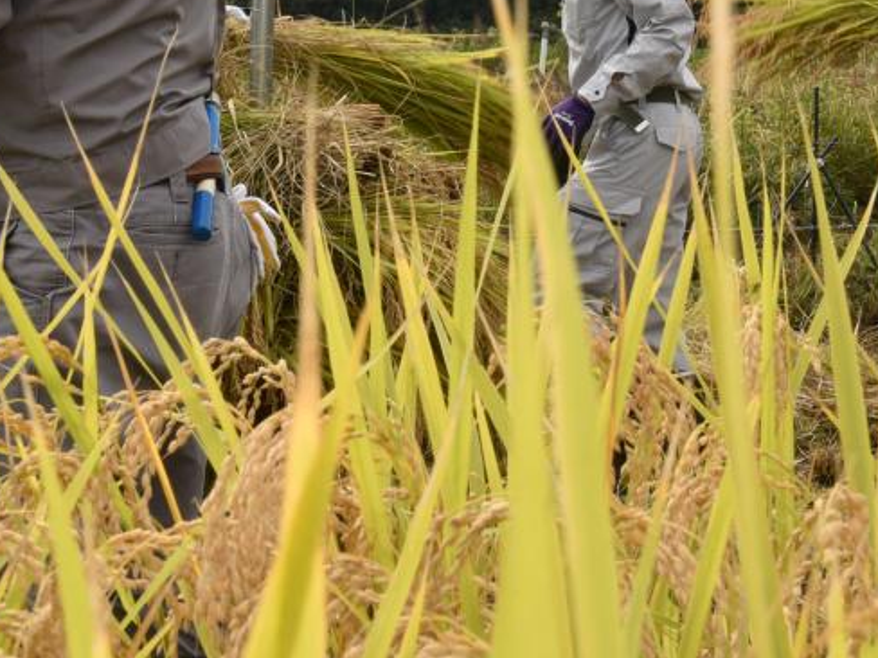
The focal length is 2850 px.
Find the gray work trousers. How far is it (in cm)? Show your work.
Position in the image: (132, 302)
Endpoints: (144, 186), (157, 518)
Apparent span = √((157 - 144)² + (518 - 186)²) = 332 px
Physical span ≈ 39.8 cm
Distance from the camera = focal length × physical span / apparent span = 2850 × 39.8 / 332 = 341.7 cm
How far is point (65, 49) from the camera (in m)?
3.35
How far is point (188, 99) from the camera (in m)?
3.48
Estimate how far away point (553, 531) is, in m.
1.67
